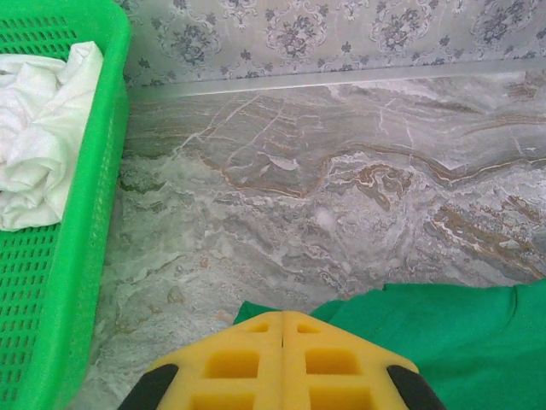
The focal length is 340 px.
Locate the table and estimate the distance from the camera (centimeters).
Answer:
[341, 197], 30.7 centimeters

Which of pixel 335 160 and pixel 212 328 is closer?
pixel 212 328

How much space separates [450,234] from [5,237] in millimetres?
386

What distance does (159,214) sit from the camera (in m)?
0.303

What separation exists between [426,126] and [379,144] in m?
0.057

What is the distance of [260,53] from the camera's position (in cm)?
37.8

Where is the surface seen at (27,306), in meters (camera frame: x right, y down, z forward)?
(-0.195, 0.078, 0.258)

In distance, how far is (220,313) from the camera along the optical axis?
26.1 cm

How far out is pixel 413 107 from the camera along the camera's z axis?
0.358m

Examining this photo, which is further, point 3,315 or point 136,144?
point 136,144

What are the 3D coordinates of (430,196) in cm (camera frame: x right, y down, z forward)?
(14.1, -0.8, 30.6)

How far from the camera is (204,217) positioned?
0.987 feet

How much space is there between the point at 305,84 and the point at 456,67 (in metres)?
0.182

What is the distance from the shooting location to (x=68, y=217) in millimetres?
189

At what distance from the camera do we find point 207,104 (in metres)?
0.365

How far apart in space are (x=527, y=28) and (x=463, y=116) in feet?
0.471

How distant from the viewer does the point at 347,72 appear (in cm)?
39.1

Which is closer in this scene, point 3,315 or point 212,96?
point 3,315
